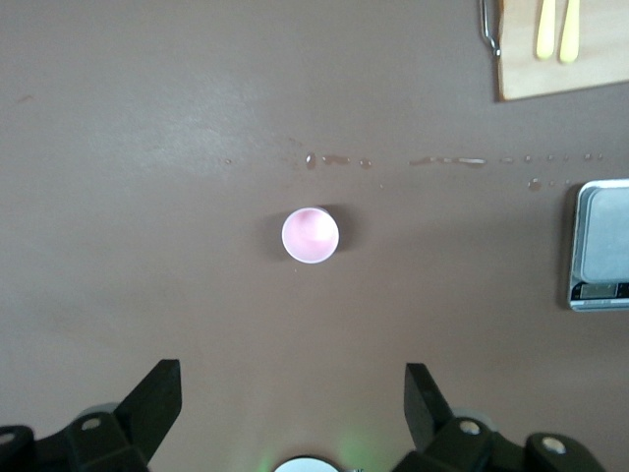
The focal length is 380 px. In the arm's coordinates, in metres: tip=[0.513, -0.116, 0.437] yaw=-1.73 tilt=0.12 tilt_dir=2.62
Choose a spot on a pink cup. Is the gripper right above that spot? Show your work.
Pink cup: at (309, 230)
Where the gripper would land: (322, 224)
Offset right in the image: about -0.022 m
Offset up in the image: about -0.011 m
Image right, in the arm's axes = (cos(yaw), sin(yaw)) = (cos(-1.73), sin(-1.73)) = (-0.159, -0.987)
Image up, in the arm's axes = (-sin(yaw), cos(yaw)) = (0.987, -0.159)
Move = offset right * image right + offset up * image up = -0.022 * (-0.159, -0.987) + (-0.011) * (0.987, -0.159) = (-0.007, 0.023) m
New position = tip + move = (0.513, -0.116) + (-0.007, 0.023) = (0.506, -0.093) m
Length of the move = sqrt((-0.007)^2 + 0.023^2) = 0.024 m
Lined up (within 0.02 m)? 0.024 >= 0.02, so no
